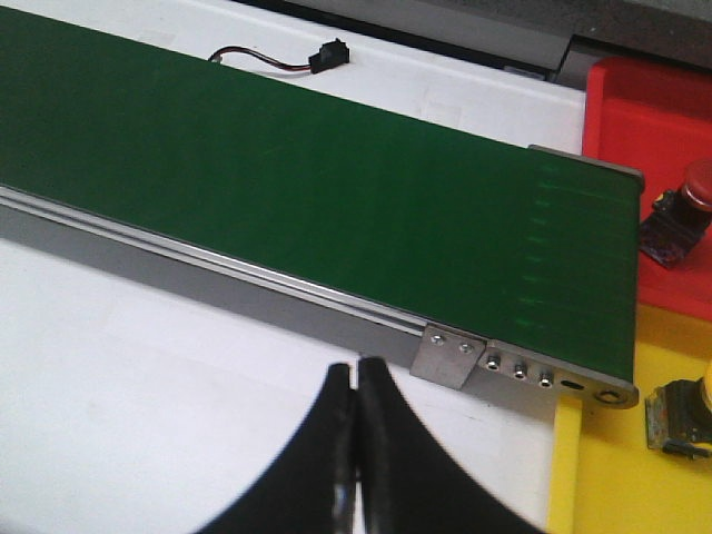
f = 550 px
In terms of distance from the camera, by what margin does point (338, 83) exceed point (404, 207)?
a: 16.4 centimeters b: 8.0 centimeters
a
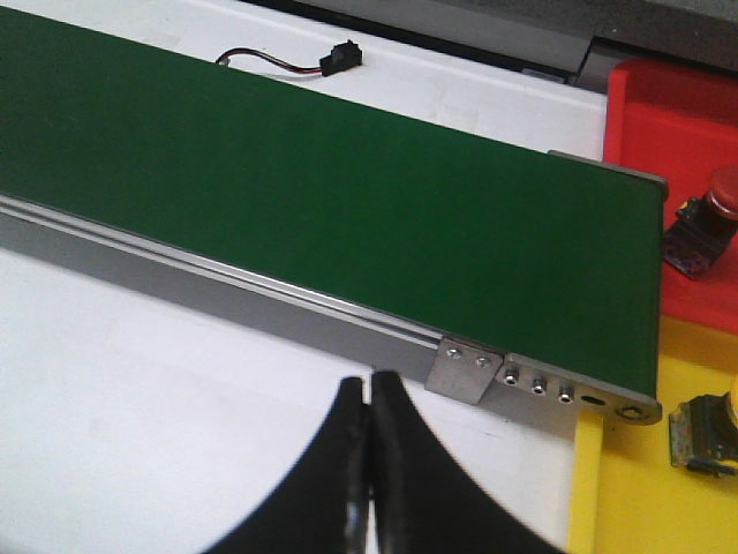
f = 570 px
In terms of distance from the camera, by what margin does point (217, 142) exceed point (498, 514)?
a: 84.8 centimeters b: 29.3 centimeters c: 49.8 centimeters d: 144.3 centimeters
b
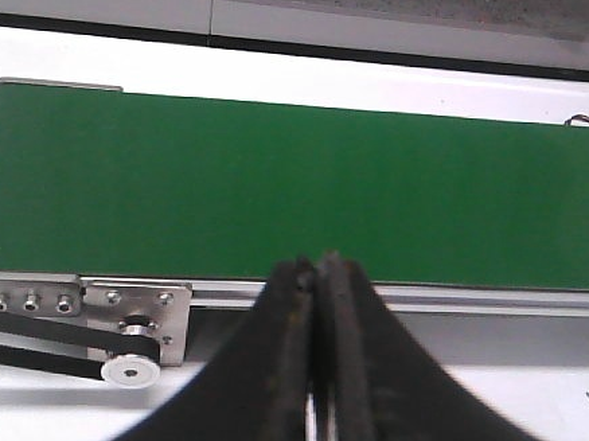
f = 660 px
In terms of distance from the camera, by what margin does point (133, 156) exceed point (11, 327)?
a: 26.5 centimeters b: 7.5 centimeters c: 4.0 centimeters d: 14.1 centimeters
b
